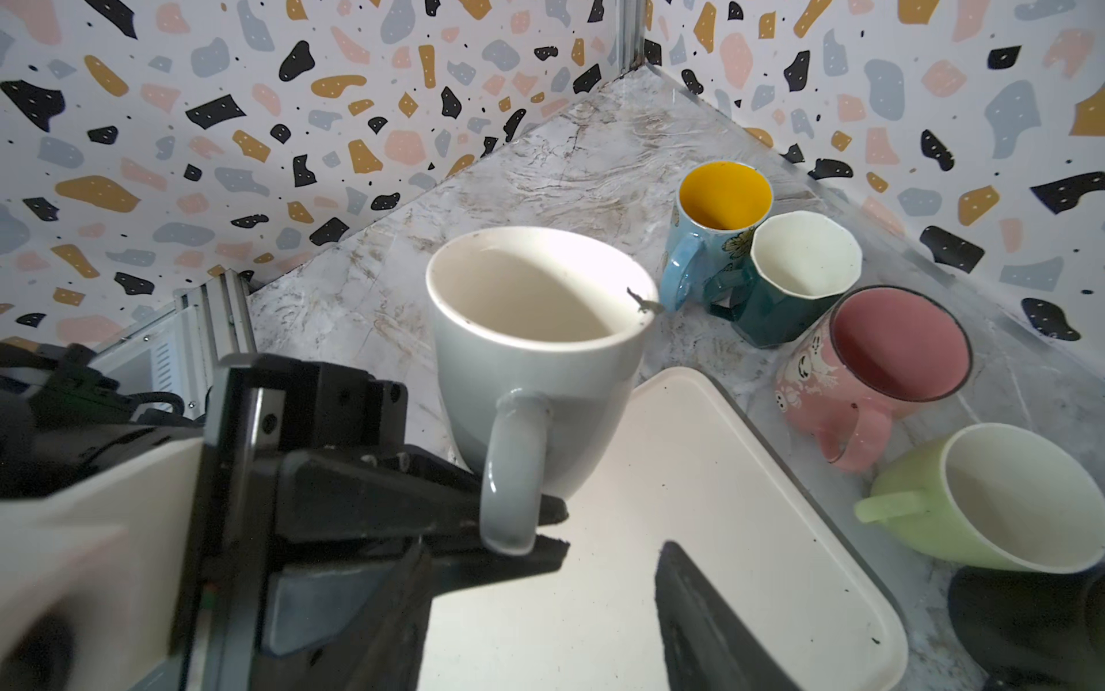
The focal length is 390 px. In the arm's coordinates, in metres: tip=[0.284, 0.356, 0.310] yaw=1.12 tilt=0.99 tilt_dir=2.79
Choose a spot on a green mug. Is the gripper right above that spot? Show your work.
Green mug: at (987, 497)
Spot straight below the gripper: (550, 566)
Error right in the picture ≈ 0.295 m
Error up in the picture ≈ 0.043 m
Picture right, in the arm's axes = (cos(yaw), sin(yaw)) = (cos(1.12), sin(1.12)) = (0.436, 0.900)
Picture up, in the arm's axes = (-sin(yaw), cos(yaw)) = (-0.900, 0.436)
Move = error right * picture right + error up * picture up = 0.295 * (0.436, 0.900) + 0.043 * (-0.900, 0.436) = (0.090, 0.284) m
New position = tip + move = (0.284, 0.356) + (0.090, 0.284) = (0.374, 0.640) m
Distance to move = sqrt(0.090^2 + 0.284^2) = 0.298 m
Lined up (within 0.02 m)? 0.298 >= 0.02, so no
